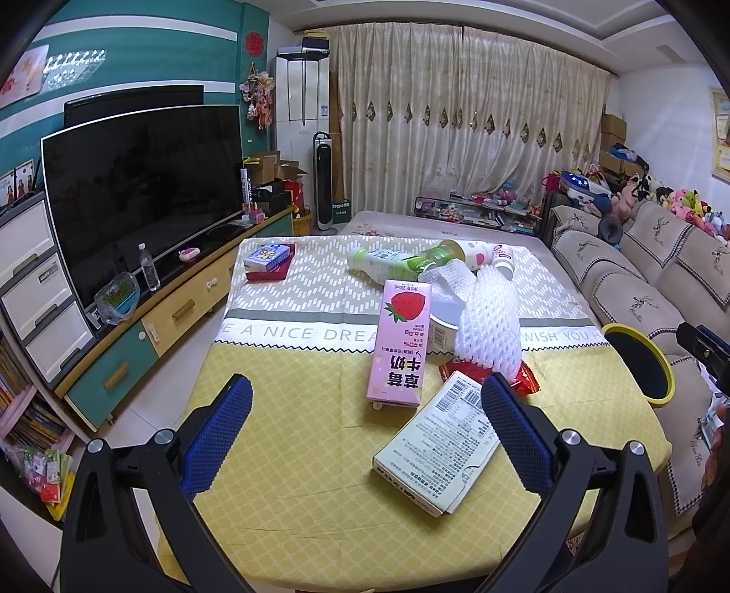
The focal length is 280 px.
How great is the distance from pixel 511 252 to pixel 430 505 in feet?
1.528

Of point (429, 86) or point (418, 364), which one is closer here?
point (418, 364)

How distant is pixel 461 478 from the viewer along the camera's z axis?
16.9 centimetres

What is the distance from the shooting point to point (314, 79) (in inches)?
77.12

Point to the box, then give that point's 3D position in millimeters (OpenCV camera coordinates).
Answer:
(445,449), at (66, 117, 191)

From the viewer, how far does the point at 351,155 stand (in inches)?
106.58

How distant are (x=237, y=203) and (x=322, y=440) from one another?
2000 millimetres

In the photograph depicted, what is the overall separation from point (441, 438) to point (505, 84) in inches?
123.17

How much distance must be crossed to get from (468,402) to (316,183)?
2.472 metres

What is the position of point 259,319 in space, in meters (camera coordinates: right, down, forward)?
(-0.142, 0.025, 0.374)

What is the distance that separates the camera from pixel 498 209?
7.762ft

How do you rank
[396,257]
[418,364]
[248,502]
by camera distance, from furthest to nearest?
[396,257], [418,364], [248,502]

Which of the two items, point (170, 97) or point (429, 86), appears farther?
point (429, 86)

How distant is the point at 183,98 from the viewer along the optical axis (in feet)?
3.732

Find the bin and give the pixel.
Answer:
[639, 367]

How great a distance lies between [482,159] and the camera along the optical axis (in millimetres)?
2453

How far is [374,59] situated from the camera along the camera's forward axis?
2.059 meters

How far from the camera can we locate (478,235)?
2.212m

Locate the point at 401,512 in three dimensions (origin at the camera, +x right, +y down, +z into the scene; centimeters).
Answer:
(3.1, 16.7, 17.3)
